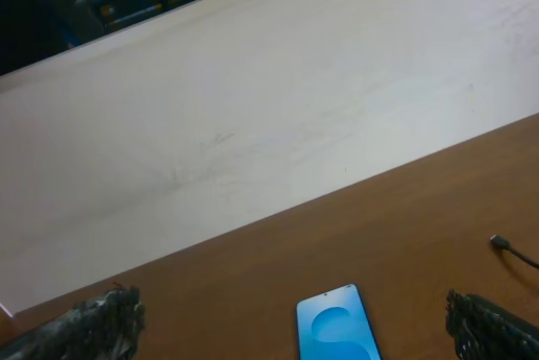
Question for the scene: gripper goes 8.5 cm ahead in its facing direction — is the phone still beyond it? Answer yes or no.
Yes.

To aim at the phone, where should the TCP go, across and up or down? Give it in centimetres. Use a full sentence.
Pointing the fingers straight at the phone calls for a shift of 3.5 cm to the right and 20.4 cm down.

